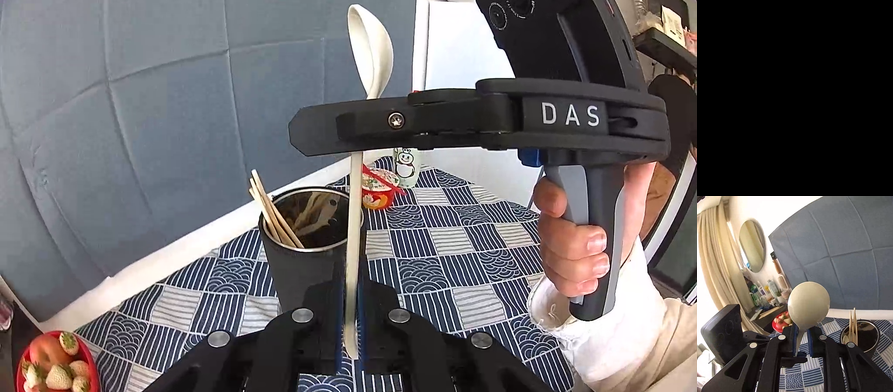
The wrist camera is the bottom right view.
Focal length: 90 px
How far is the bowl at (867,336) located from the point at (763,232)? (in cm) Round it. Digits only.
85

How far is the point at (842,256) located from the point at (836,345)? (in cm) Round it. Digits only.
39

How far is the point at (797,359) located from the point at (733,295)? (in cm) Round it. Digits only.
103

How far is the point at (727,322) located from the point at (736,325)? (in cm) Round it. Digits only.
3

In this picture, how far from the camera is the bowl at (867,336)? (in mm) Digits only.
178

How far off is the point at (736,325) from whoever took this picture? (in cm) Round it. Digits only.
13

